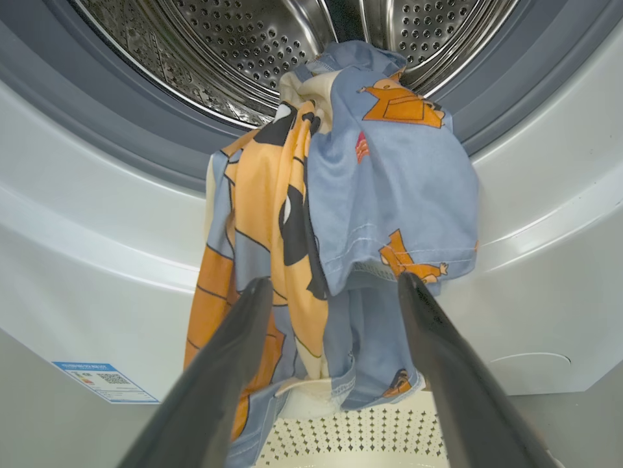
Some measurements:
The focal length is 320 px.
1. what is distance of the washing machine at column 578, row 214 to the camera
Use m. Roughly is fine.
0.18m
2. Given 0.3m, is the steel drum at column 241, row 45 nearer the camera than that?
nope
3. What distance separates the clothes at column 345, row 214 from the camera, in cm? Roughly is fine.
15cm
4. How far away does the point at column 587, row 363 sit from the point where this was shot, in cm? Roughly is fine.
30cm
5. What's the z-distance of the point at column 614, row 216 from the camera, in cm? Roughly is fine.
17cm
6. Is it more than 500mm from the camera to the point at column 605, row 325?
nope
